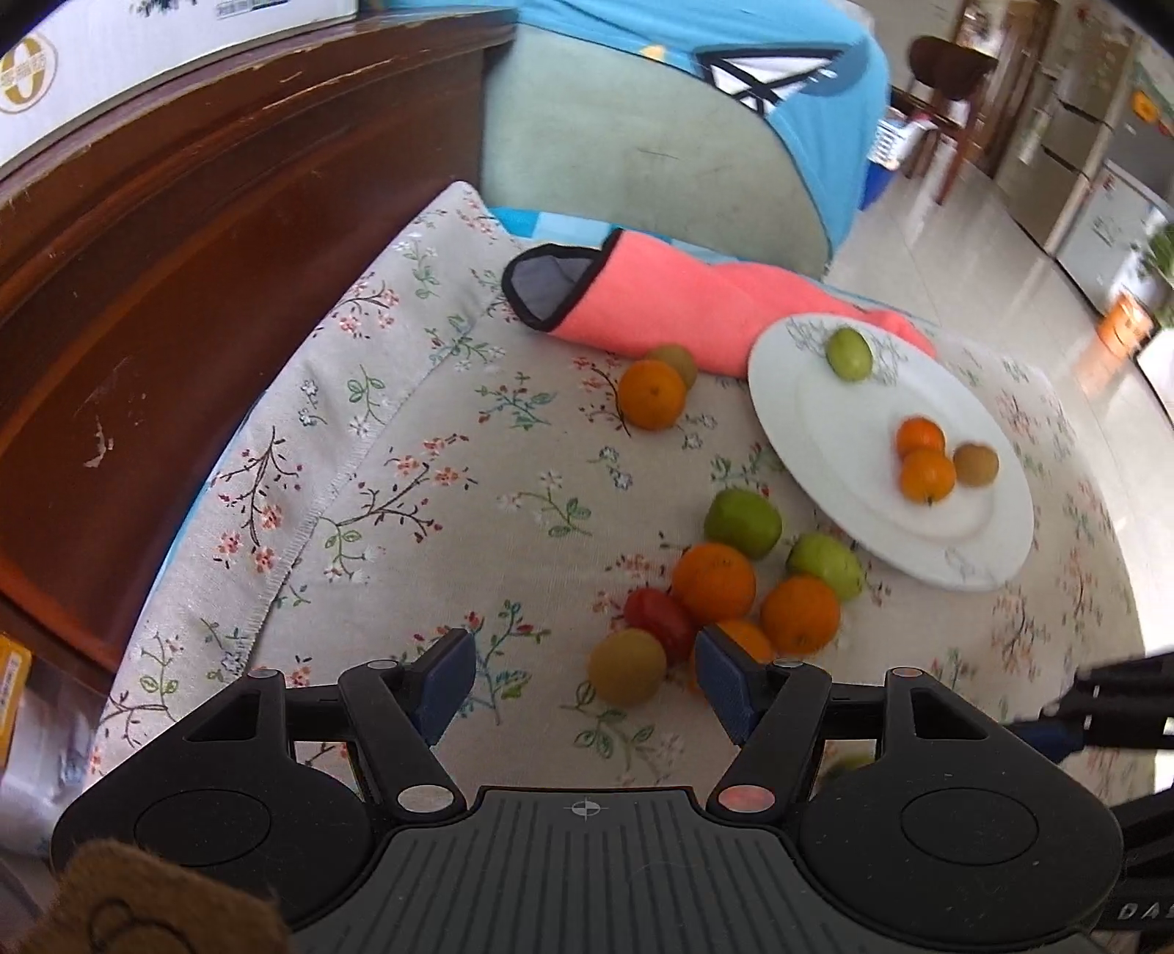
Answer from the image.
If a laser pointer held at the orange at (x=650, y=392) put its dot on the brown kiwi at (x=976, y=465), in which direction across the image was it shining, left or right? Right.
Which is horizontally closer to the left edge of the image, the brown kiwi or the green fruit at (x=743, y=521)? The green fruit.
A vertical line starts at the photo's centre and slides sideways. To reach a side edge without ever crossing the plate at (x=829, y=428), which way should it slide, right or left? Left.
